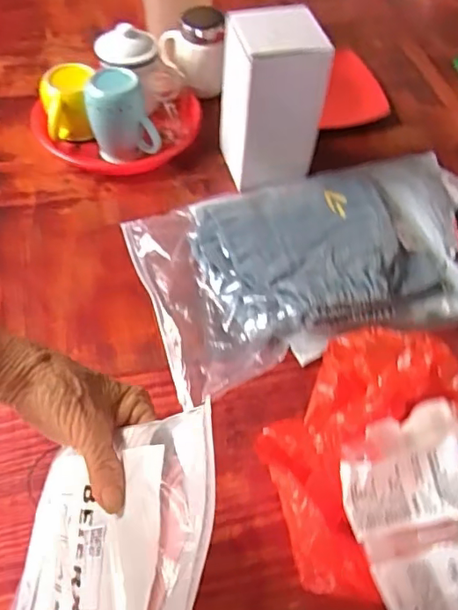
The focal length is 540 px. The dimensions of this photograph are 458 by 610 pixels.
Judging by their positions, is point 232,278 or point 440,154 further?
point 440,154

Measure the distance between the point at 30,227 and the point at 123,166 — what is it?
0.542 feet

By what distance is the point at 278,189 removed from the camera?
79.9 cm

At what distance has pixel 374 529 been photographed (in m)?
0.465

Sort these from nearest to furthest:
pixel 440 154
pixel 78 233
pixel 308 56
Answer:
pixel 308 56
pixel 78 233
pixel 440 154

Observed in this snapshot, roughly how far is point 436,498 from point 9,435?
433 millimetres

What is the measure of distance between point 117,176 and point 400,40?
696 millimetres

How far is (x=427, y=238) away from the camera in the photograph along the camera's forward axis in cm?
75.9

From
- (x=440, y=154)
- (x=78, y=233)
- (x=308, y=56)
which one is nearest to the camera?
(x=308, y=56)

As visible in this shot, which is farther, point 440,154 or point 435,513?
point 440,154

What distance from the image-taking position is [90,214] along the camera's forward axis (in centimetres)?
78.3

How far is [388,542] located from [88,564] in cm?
27.1

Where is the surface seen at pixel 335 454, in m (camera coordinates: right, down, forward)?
(0.100, 0.144, 0.507)

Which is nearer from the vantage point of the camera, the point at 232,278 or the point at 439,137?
the point at 232,278

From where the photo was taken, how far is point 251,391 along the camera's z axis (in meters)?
0.612

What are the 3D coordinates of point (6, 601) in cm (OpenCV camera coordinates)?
(-20.9, 27.9, 47.3)

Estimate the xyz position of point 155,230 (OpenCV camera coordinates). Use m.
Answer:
(-0.103, -0.098, 0.748)

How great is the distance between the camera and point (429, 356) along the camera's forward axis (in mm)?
577

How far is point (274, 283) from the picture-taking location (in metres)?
0.665

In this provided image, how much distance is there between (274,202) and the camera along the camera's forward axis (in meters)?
0.780

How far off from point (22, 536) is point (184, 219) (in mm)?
454

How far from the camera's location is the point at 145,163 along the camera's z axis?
0.816m

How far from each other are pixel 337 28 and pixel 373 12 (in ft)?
0.756
